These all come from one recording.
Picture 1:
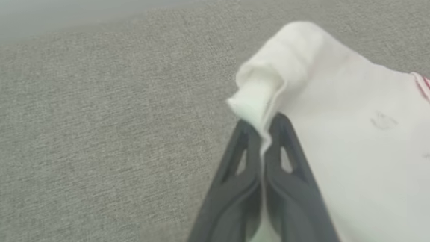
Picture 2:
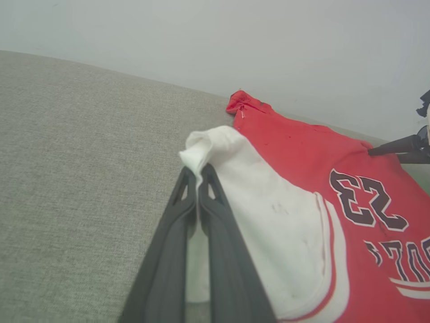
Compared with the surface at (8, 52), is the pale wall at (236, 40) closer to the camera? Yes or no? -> no
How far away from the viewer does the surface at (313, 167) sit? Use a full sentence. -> Measured from the camera, the surface at (313, 167) is 29.1 centimetres away.
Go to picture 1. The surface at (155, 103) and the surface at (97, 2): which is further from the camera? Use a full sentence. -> Checking the surface at (155, 103) against the surface at (97, 2), the farther from the camera turns out to be the surface at (97, 2).
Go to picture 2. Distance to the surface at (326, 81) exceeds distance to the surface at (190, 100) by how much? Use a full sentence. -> The additional distance from the camera to the surface at (326, 81), beyond the surface at (190, 100), is 23.9 centimetres.
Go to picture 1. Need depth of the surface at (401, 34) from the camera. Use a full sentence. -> The depth at the surface at (401, 34) is 28.3 centimetres.
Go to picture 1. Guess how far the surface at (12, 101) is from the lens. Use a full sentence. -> The range from the camera to the surface at (12, 101) is 26.9 centimetres.
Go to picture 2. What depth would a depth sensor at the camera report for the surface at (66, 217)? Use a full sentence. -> The distance from the camera to the surface at (66, 217) is 16.0 centimetres.
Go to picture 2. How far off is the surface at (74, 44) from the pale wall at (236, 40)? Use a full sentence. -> The actual distance between the pale wall at (236, 40) and the surface at (74, 44) is close to 38.4 centimetres.
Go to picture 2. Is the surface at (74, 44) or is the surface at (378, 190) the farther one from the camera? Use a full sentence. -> Measured from the camera, the farther of the surface at (74, 44) and the surface at (378, 190) is the surface at (74, 44).
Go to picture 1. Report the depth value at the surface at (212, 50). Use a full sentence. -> The surface at (212, 50) appears at a camera distance of 28.5 centimetres.
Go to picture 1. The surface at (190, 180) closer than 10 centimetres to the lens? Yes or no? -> no
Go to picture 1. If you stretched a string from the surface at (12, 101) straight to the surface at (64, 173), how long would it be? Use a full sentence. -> Going straight from the surface at (12, 101) to the surface at (64, 173) covers 7.4 centimetres.
